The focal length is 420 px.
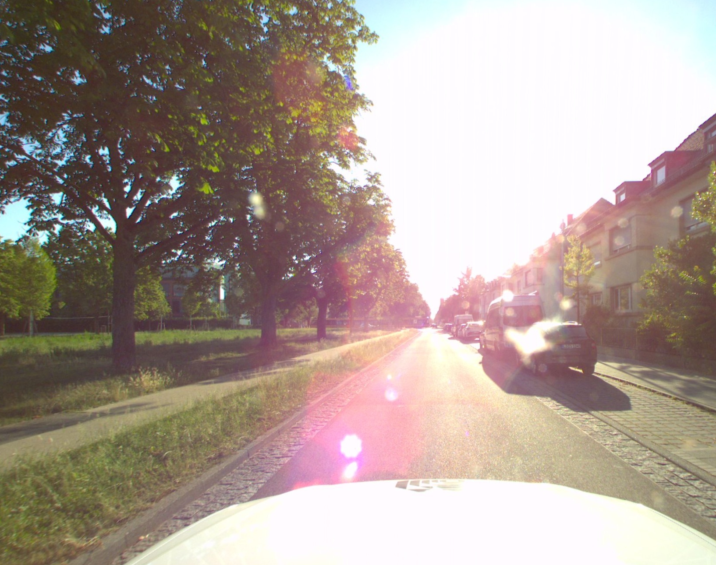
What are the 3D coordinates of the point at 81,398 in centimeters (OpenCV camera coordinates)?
(-481, 209, 831)

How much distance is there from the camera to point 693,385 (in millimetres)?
7749

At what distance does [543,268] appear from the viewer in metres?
36.6

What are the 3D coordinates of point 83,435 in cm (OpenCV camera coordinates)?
(-354, 202, 611)

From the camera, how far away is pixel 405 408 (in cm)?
721

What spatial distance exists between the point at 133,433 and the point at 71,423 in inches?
74.0

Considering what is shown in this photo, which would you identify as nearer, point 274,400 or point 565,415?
point 565,415

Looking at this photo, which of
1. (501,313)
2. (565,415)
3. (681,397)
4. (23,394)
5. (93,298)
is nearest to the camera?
(565,415)

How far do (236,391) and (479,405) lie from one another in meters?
4.67

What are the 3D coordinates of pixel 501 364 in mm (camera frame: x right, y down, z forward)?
(5279, 2957, 14648)

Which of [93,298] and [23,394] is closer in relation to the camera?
[23,394]

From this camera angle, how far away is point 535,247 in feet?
140

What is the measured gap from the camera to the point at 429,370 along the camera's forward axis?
512 inches

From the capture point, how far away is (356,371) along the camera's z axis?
12688 mm

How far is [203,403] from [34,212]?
336 inches

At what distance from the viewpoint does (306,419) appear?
695 centimetres

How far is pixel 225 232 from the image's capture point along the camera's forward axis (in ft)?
67.4

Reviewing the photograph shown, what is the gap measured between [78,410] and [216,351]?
1222cm

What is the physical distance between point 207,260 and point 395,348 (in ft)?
38.5

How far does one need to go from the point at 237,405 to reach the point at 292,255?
1487 centimetres

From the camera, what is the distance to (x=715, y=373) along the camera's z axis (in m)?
9.16

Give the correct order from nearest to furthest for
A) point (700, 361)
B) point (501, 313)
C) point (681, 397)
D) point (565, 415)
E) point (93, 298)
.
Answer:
point (565, 415), point (681, 397), point (700, 361), point (501, 313), point (93, 298)

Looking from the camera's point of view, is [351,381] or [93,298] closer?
[351,381]
